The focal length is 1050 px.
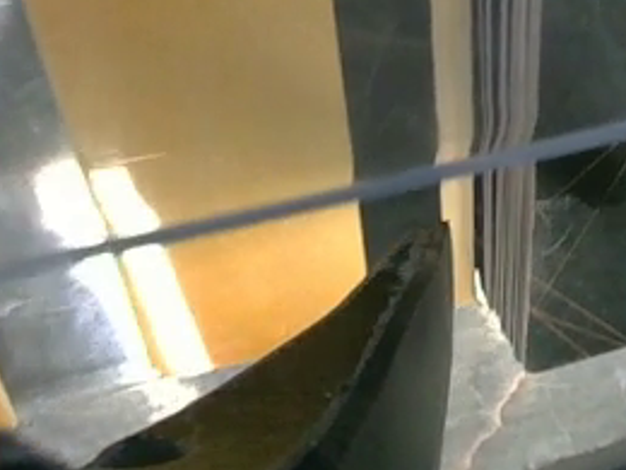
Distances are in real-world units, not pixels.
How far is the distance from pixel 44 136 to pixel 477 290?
0.08 meters

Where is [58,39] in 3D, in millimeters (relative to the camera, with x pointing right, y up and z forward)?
(-28, 22, 125)

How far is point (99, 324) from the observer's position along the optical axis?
0.568 feet

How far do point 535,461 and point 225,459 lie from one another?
0.18 m

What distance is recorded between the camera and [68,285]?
6.52 inches

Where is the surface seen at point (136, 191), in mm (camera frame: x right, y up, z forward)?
(-20, 6, 133)

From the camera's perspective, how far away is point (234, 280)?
0.16 m

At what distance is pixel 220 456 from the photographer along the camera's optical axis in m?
0.08

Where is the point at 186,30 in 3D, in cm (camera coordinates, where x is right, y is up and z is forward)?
(-1.4, 2.4, 12.7)

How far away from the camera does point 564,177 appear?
13.9 centimetres

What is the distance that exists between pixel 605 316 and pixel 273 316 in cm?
5.2

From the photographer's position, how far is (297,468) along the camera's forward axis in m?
0.07

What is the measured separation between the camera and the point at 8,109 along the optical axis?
127 mm

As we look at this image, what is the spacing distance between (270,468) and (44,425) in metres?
0.12

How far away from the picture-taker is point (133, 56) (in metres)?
0.13

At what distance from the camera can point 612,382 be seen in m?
0.23
